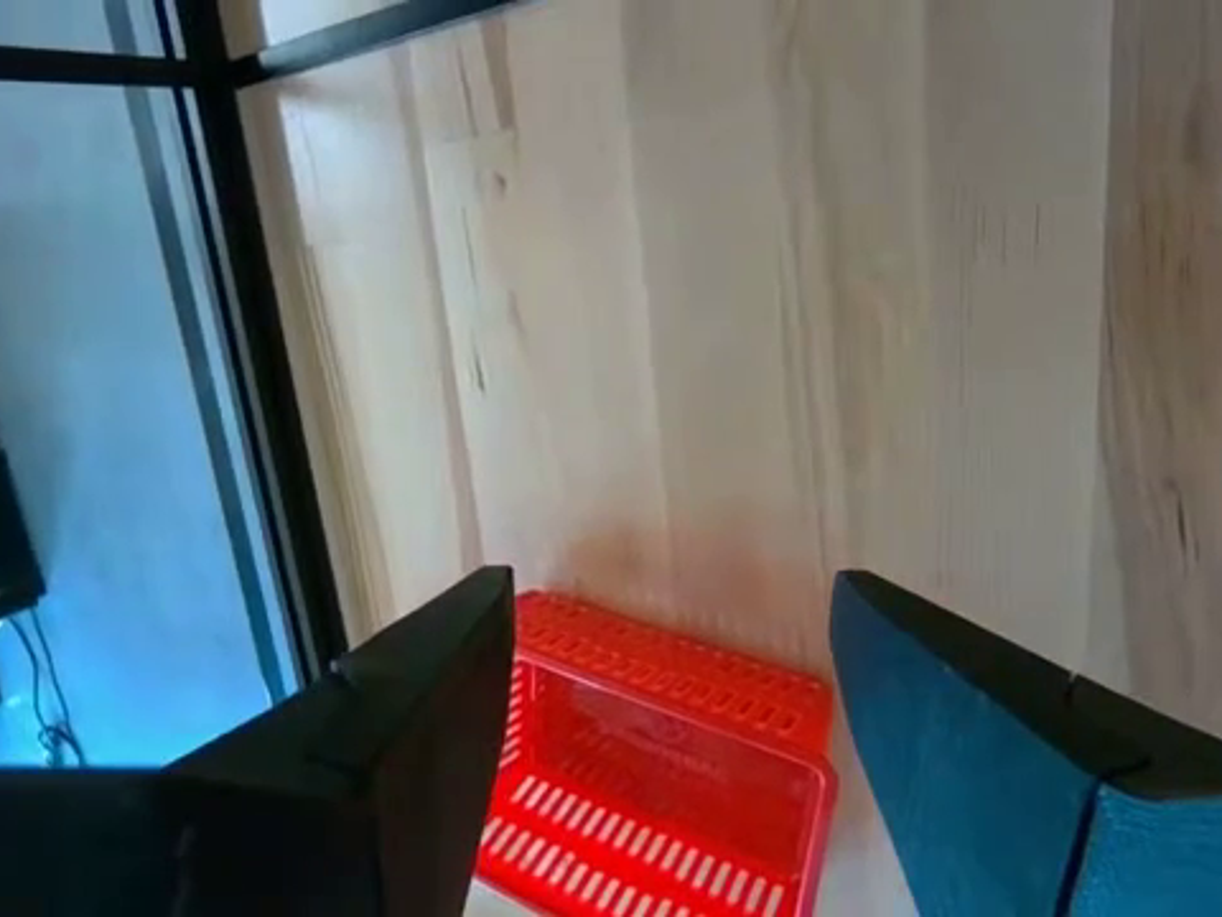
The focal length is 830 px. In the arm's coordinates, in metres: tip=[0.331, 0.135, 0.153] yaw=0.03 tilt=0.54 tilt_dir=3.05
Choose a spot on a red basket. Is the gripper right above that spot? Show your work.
Red basket: at (663, 803)
Where the gripper would land: (930, 395)
Error right in the image ≈ -0.087 m
Error up in the image ≈ -0.178 m
Image right, in the arm's axes = (cos(yaw), sin(yaw)) = (cos(0.03), sin(0.03)) = (1.000, 0.030)
Image up, in the arm's axes = (-sin(yaw), cos(yaw)) = (-0.030, 1.000)
Move = error right * image right + error up * image up = -0.087 * (1.000, 0.030) + (-0.178) * (-0.030, 1.000) = (-0.082, -0.181) m
New position = tip + move = (0.331, 0.135) + (-0.082, -0.181) = (0.249, -0.046) m
Distance to move = sqrt((-0.082)^2 + (-0.181)^2) = 0.199 m
Lined up (within 0.02 m)? 0.199 >= 0.02, so no
